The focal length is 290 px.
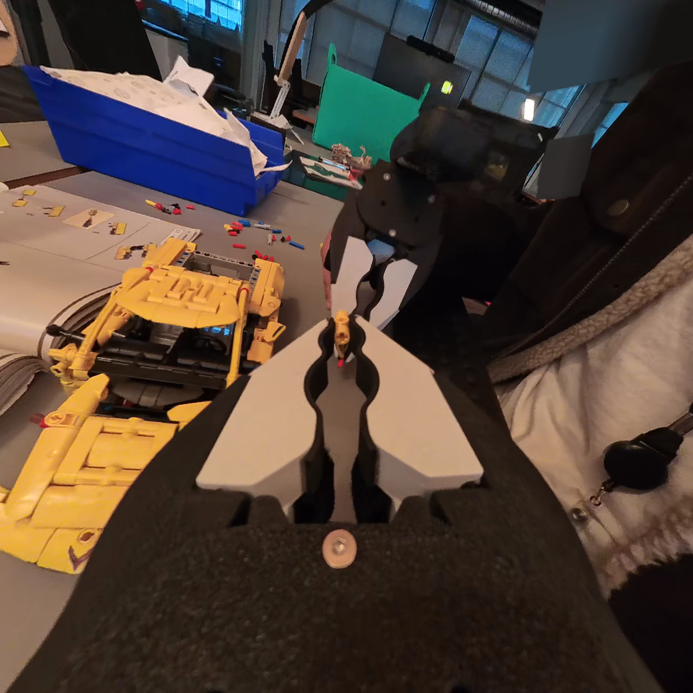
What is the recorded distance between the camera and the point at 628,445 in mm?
195

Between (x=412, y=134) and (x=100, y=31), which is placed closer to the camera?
(x=412, y=134)

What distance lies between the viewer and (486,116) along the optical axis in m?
1.031

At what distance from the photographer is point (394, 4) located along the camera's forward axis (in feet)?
15.376

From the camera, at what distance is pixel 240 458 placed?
0.226 feet

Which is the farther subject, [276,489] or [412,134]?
[412,134]

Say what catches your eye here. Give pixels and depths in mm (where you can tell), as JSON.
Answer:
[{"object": "blue bin", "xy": [157, 146], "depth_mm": 405}, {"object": "open instruction booklet", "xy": [74, 240], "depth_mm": 300}, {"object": "yellow lego car", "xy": [168, 318], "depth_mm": 173}, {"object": "red pin", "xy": [340, 362]}]

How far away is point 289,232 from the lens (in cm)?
48.5

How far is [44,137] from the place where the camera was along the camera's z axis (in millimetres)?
468

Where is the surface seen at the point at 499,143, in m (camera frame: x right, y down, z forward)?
(0.532, -0.705, 1.009)

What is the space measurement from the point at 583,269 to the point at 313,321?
0.254 meters

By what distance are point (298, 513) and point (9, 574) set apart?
12.8cm

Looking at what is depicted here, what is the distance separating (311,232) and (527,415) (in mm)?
426

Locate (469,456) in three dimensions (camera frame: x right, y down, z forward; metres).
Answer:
(0.030, 0.026, 0.070)

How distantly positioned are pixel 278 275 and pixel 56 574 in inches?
9.54

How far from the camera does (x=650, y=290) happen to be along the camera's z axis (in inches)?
8.17

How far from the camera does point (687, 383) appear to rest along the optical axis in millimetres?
187

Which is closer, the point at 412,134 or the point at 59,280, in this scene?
the point at 412,134
